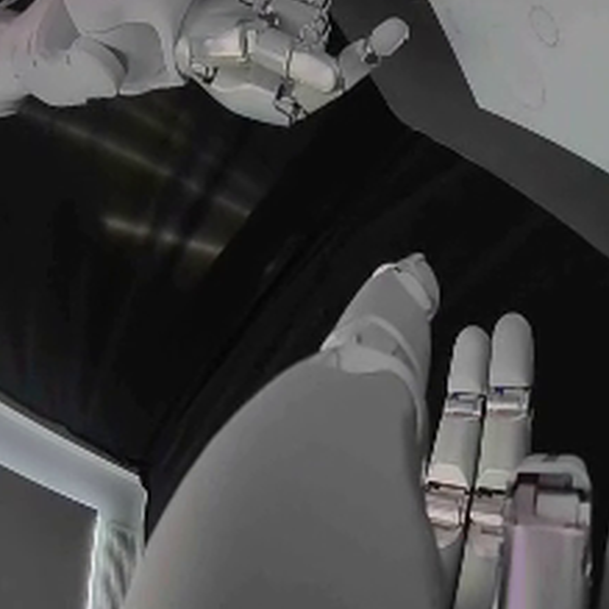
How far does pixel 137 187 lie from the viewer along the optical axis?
125.3 centimetres

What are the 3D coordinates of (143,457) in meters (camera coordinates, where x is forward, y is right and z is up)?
(1.731, -0.815, -0.556)

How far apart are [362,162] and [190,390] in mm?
1026

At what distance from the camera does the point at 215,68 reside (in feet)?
0.882

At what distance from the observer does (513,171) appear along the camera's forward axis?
355mm

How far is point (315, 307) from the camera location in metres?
1.149

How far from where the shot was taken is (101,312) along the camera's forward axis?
1401 mm

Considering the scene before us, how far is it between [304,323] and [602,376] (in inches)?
33.31

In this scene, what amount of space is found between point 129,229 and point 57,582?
3.677 feet

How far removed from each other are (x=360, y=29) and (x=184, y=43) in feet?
1.151

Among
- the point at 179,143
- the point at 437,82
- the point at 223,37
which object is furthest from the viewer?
the point at 179,143

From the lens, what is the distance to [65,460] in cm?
152.4

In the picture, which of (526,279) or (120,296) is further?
(120,296)

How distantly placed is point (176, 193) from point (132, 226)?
7.27 inches

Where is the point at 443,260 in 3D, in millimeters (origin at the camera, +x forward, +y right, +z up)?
(822, 308, 90)

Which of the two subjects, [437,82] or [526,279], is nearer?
[437,82]

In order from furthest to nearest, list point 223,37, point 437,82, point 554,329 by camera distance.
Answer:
point 554,329 → point 437,82 → point 223,37

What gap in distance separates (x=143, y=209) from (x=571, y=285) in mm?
1271

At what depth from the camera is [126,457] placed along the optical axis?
170.6 centimetres

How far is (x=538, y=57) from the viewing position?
0.689 ft

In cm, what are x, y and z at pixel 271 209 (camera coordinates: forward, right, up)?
(139.1, -12.3, 27.7)

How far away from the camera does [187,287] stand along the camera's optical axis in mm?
1448

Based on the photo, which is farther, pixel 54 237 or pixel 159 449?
pixel 159 449
